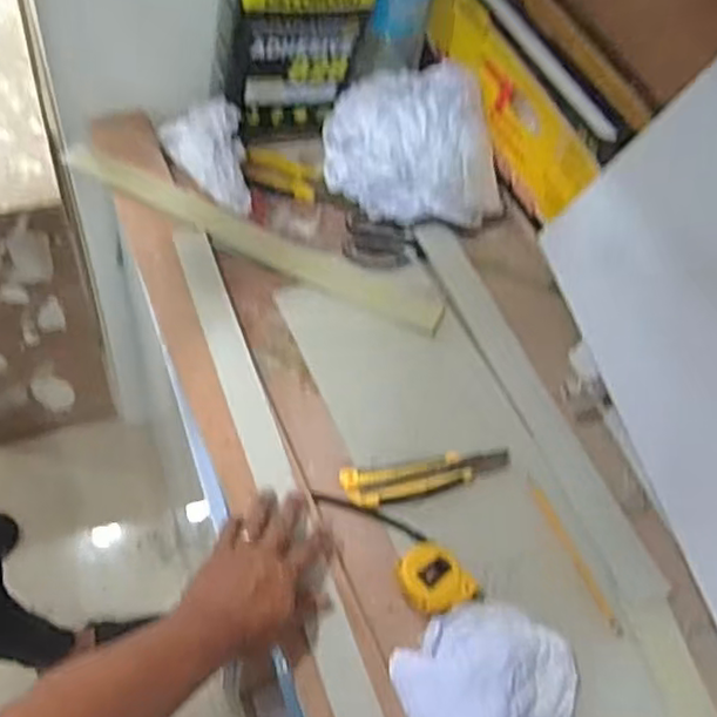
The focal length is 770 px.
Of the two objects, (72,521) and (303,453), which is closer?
(303,453)

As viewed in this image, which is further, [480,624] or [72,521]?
[72,521]

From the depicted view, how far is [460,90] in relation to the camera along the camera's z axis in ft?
3.19

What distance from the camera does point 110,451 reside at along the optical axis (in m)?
1.63

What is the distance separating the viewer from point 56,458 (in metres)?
1.59

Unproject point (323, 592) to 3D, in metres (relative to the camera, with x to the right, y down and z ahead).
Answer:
(-0.034, 0.216, 0.698)

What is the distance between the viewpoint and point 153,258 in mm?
899

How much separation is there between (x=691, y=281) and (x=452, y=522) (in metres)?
0.32

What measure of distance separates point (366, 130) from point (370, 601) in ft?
1.78

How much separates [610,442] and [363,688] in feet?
1.25

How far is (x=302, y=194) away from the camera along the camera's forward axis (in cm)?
98.0

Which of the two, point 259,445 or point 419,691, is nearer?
point 419,691

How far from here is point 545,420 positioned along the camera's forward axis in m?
0.84

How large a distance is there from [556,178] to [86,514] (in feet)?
3.97

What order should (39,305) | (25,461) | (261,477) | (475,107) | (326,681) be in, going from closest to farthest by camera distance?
(326,681)
(261,477)
(475,107)
(39,305)
(25,461)

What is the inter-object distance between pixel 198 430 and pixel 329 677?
292 mm

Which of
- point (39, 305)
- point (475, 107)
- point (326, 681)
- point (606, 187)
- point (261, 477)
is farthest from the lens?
point (39, 305)

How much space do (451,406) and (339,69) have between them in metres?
0.44

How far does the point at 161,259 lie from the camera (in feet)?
2.95

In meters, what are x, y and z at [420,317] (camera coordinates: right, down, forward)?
(0.068, -0.045, 0.909)

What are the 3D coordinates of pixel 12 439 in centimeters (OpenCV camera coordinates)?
(-72.9, 17.0, 153.8)

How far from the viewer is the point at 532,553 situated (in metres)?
0.79

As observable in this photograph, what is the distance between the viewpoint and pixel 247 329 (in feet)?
2.84
